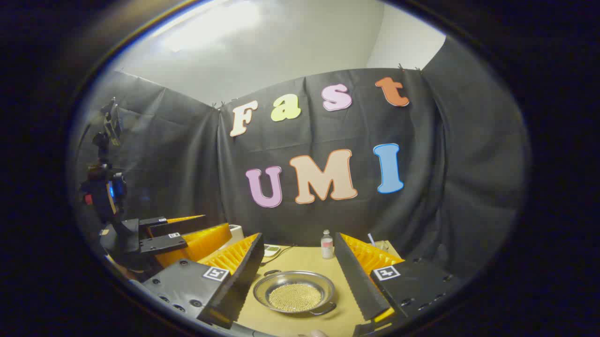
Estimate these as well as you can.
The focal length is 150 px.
Q: i need the depth for point (381,168)
A: ~75.0 centimetres
Q: distance camera point (335,218)
A: ~81.5 centimetres
Q: What's the range from the camera to point (221,71)?
A: ~112.5 centimetres
Q: Could you estimate how far point (353,90) is from the camera?
A: ~79.0 centimetres
Q: Could you estimate how far point (243,215) is from the camera?
A: ~98.9 centimetres
Q: I'd like the distance from the camera to point (266,178).
A: ~93.8 centimetres
Q: Based on this photo, what's the distance between point (299,95) and point (243,215)?
A: ~102.9 centimetres
Q: what depth is point (299,95) at
A: ~88.5 centimetres
